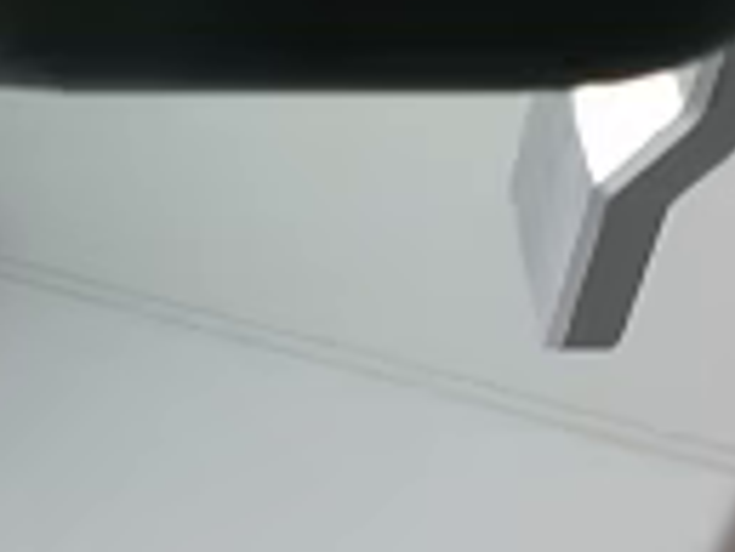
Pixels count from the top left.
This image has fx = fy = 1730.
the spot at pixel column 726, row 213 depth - 1.58 m.
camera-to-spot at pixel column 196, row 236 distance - 1.76 m.
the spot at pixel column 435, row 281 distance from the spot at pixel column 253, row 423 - 0.22 m.
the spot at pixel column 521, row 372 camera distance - 1.69 m.
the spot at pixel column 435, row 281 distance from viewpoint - 1.67 m.
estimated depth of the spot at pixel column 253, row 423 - 1.70 m.
